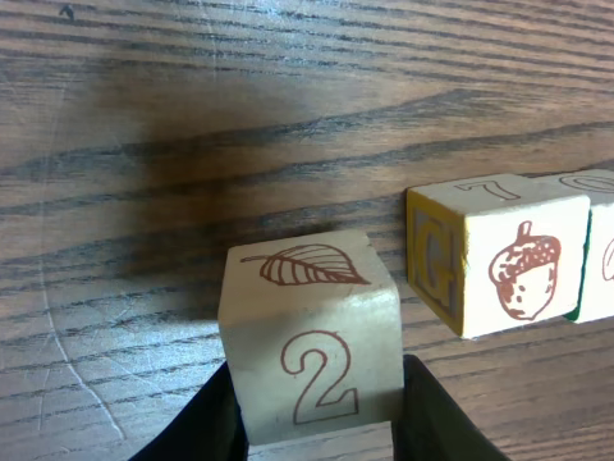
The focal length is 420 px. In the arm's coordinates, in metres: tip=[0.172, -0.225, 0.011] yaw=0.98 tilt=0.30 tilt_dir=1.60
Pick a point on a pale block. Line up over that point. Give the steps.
Pale block: pixel (311, 301)
Spot straight below the gripper: (312, 378)
Error right in the picture ≈ -0.004 m
Error up in the picture ≈ 0.026 m
Picture right, in the arm's axes = (cos(yaw), sin(yaw)) = (cos(0.98), sin(0.98)) = (0.557, 0.830)
Picture up, in the arm's axes = (-sin(yaw), cos(yaw)) = (-0.830, 0.557)
Move = error right × picture right + error up × picture up = -0.004 × (0.557, 0.830) + 0.026 × (-0.830, 0.557) = (-0.024, 0.011) m
Goal = tip + move = (0.172, -0.225) + (-0.024, 0.011) = (0.148, -0.214) m
Distance to move = √((-0.024)² + 0.011²) = 0.026 m
Lined up before moving (within 0.02 m)? 0.026 ≥ 0.02, so no
